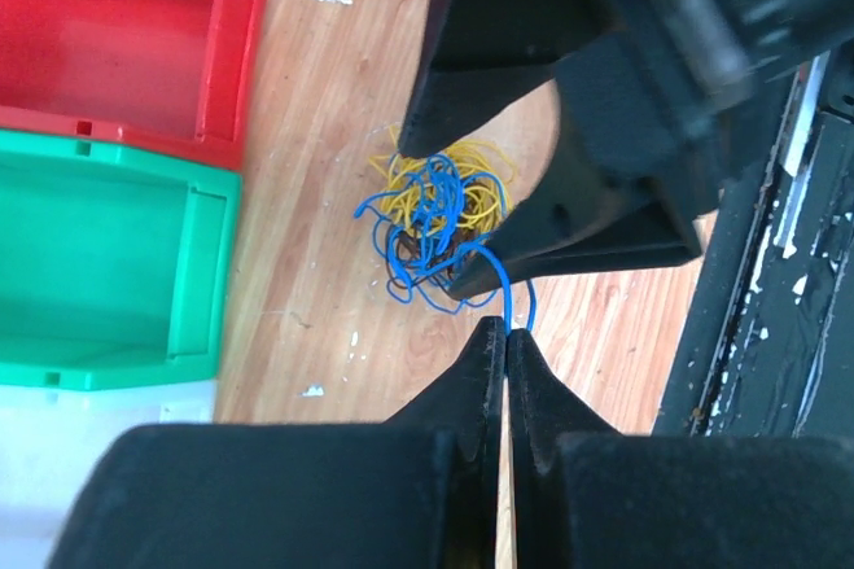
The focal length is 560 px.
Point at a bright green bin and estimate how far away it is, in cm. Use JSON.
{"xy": [92, 224], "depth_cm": 33.8}
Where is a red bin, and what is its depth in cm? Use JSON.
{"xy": [104, 34], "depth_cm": 34.0}
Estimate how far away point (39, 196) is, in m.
0.334
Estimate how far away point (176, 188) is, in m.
0.338
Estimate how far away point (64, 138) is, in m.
0.266
